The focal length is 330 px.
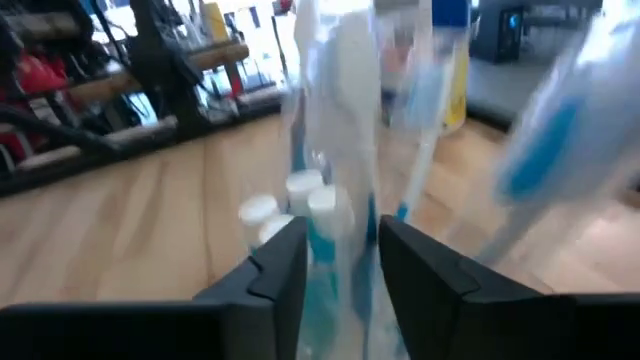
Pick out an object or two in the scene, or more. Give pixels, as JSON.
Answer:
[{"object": "toothbrush", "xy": [338, 110]}]

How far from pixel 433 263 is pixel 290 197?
0.12 m

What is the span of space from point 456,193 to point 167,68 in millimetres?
446

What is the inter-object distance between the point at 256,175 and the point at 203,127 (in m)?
0.21

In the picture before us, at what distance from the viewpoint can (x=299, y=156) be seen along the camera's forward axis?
0.667ft

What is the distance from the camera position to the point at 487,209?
0.901 ft

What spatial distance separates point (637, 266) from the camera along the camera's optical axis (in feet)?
0.67

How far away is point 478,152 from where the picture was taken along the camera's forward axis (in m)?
0.35

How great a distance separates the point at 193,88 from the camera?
1.762 ft

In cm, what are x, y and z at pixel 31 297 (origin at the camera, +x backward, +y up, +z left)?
(-29.7, -11.0, 26.4)

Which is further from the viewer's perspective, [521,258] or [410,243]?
[521,258]

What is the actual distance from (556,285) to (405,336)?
0.18m

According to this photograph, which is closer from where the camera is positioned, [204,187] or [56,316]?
[56,316]

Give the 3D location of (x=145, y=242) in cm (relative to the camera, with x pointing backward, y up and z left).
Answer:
(-33.4, -6.7, 17.9)

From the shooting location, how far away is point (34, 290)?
0.30m

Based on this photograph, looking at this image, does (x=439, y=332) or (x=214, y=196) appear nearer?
(x=439, y=332)

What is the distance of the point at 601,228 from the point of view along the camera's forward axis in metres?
0.23

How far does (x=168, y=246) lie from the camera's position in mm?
321
